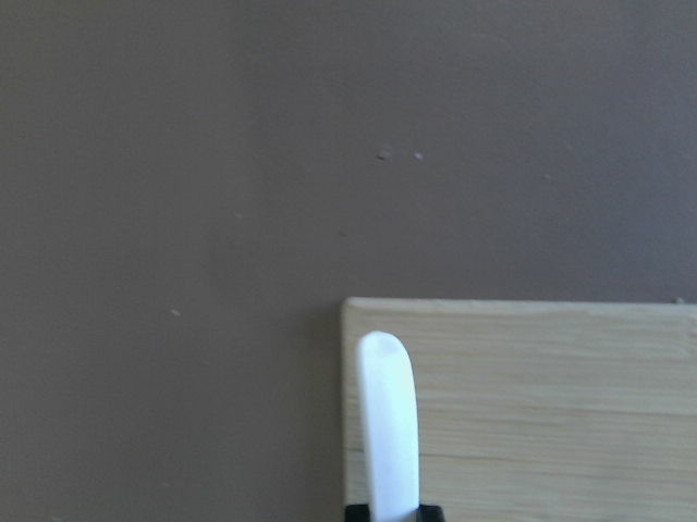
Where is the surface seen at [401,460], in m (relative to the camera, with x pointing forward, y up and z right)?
(0.147, -0.059, 0.015)

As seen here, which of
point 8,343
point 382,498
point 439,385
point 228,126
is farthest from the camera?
point 8,343

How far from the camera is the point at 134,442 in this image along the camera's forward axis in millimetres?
251

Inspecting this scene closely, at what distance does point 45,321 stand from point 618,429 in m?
0.269

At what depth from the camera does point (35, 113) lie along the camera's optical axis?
0.810 ft

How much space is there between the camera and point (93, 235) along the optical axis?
0.247 metres

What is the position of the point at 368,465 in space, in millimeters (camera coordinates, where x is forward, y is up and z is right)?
(149, -61, 6)

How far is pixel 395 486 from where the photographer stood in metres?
0.146

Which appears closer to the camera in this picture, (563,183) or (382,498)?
(382,498)

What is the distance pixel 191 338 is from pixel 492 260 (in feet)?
0.481

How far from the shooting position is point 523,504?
8.21 inches

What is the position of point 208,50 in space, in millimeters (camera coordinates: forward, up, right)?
(233, 97, -66)

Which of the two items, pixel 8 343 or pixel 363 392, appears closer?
pixel 363 392

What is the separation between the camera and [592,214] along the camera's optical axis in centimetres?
21.6

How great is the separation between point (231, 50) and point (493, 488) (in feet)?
0.738

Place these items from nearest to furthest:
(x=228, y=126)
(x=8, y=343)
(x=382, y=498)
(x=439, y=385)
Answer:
(x=382, y=498)
(x=439, y=385)
(x=228, y=126)
(x=8, y=343)

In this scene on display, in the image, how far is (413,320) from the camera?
212mm

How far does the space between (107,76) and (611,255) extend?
0.245m

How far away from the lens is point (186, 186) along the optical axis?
0.239 meters

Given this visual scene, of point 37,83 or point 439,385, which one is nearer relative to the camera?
point 439,385

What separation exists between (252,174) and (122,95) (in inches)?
2.93

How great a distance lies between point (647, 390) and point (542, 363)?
0.041 meters

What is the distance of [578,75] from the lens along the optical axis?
21.3 centimetres
